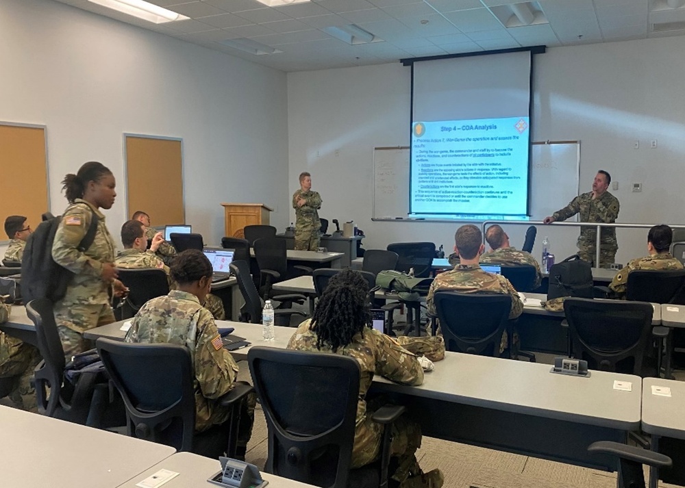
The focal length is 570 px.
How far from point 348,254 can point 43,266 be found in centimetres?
547

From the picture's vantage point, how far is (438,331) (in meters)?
3.98

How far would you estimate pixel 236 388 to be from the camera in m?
2.38

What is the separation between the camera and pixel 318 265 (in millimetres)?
6957

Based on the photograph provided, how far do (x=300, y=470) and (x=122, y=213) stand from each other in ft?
19.2

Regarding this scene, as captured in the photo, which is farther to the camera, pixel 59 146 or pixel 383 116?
pixel 383 116

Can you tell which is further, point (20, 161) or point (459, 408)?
point (20, 161)

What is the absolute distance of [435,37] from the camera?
25.5ft

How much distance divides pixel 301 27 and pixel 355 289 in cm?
594

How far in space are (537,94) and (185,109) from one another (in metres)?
5.15

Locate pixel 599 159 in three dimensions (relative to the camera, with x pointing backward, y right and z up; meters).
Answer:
(-8.12, 3.68, 1.22)

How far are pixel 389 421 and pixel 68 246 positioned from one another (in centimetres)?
217

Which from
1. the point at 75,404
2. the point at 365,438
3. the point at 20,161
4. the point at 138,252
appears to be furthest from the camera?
the point at 20,161

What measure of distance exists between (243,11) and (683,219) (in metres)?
6.36

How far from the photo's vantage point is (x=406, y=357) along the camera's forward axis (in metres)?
2.21

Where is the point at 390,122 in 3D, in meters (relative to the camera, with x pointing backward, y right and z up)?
(-9.52, 0.80, 2.04)

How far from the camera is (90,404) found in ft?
8.45

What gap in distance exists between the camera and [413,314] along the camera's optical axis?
5797 millimetres

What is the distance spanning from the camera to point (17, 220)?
18.1ft

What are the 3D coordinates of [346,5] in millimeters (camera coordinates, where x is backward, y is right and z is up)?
(-6395, 50, 2694)

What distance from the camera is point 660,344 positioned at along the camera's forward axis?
3.59m

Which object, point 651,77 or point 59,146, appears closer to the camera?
point 59,146

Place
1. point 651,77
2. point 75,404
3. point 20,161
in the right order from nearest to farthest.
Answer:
point 75,404 → point 20,161 → point 651,77
